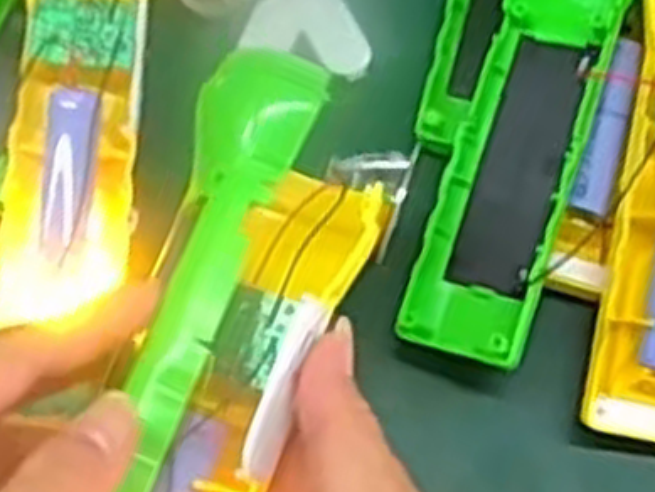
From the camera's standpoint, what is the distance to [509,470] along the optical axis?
0.414 metres

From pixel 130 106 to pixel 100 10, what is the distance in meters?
0.036

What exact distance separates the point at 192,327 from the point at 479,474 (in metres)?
0.131

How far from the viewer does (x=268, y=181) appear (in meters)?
0.338

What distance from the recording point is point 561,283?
424 mm

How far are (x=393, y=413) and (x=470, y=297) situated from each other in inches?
1.82

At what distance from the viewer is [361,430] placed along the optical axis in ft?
1.056

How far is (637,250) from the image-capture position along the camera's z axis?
412 mm

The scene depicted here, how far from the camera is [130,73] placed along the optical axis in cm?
42.8

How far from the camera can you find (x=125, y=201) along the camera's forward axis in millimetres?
426

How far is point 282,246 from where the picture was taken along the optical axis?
0.343 meters

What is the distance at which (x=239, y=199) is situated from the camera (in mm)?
336

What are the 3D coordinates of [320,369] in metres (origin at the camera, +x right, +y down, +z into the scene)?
(-0.002, 0.032, 0.330)

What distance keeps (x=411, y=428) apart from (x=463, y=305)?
0.144ft

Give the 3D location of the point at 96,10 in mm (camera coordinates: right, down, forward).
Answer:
(-80, -81, 432)

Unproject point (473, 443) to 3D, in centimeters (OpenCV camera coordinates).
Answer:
(4.8, 6.5, 41.5)
